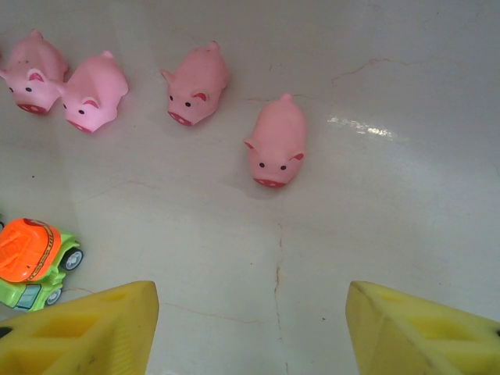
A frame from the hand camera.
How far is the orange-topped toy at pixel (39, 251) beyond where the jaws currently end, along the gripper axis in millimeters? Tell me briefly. 50 mm more.
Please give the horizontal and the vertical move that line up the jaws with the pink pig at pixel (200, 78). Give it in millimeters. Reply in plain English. Needs 30 mm to the left and 49 mm up to point at the pink pig at pixel (200, 78).
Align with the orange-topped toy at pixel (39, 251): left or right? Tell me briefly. Left, judging by the image.
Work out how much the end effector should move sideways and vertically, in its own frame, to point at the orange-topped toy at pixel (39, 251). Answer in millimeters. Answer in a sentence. To center the orange-topped toy at pixel (39, 251) on the tool axis, the gripper moves 105 mm to the left and 23 mm down.
